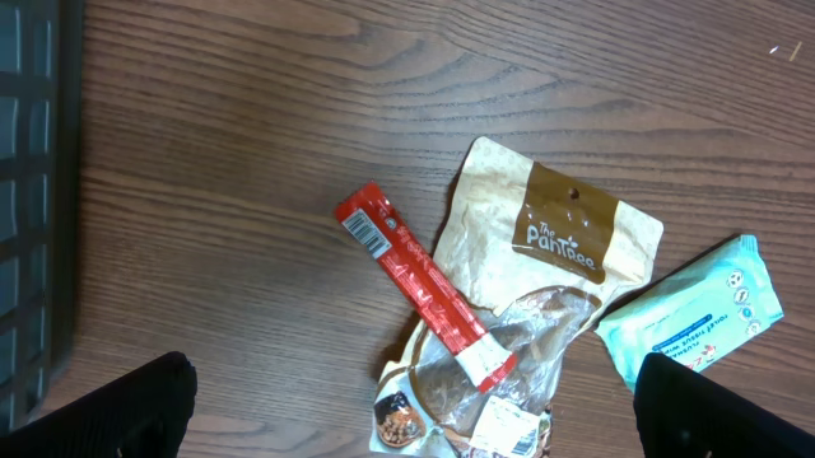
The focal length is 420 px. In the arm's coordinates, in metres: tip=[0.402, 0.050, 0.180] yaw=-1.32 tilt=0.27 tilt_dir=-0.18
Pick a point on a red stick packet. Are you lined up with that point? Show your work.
Red stick packet: pixel (366, 214)
Spot straight below the gripper: (376, 225)
Gap right in the image ≈ -0.007 m
Gap up in the image ≈ 0.008 m
Image right, in the arm's axes = (cos(yaw), sin(yaw)) = (cos(-1.32), sin(-1.32)) = (0.248, -0.969)
Image up, in the arm's axes = (-sin(yaw), cos(yaw)) = (0.969, 0.248)
Move = gap right * image right + gap up * image up = -0.007 * (0.248, -0.969) + 0.008 * (0.969, 0.248) = (0.006, 0.009) m
New position = tip + move = (0.402, 0.050) + (0.006, 0.009) = (0.408, 0.059) m
Length of the move = sqrt(0.006^2 + 0.009^2) = 0.011 m
Lined up (within 0.02 m)? 0.011 < 0.02, so yes
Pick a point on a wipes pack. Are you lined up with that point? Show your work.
Wipes pack: pixel (711, 305)
Spot straight below the gripper: (376, 225)
Gap right in the image ≈ 0.239 m
Gap up in the image ≈ -0.060 m
Image right, in the arm's axes = (cos(yaw), sin(yaw)) = (cos(-1.32), sin(-1.32)) = (0.248, -0.969)
Image up, in the arm's axes = (-sin(yaw), cos(yaw)) = (0.969, 0.248)
Move = gap right * image right + gap up * image up = 0.239 * (0.248, -0.969) + (-0.060) * (0.969, 0.248) = (0.001, -0.246) m
New position = tip + move = (0.402, 0.050) + (0.001, -0.246) = (0.403, -0.196) m
Length of the move = sqrt(0.001^2 + (-0.246)^2) = 0.246 m
Lined up (within 0.02 m)? 0.246 >= 0.02, so no
